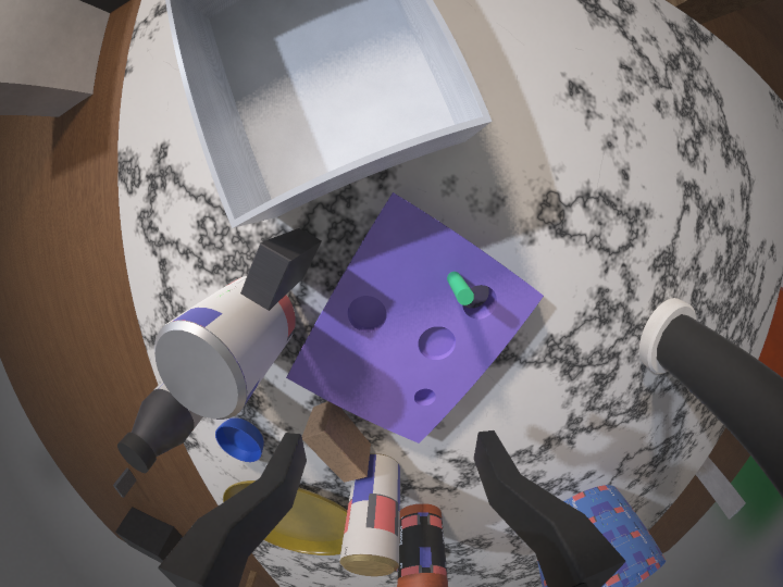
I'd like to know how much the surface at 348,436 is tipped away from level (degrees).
90

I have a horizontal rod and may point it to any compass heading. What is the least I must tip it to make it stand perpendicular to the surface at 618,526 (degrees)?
4

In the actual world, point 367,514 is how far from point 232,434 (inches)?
8

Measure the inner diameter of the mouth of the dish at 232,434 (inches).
2

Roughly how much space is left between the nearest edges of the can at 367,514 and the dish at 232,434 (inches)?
4

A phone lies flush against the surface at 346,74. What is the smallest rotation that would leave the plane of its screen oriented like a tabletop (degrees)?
0

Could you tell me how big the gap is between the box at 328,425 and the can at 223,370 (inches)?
3

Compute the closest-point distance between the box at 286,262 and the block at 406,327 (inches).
1

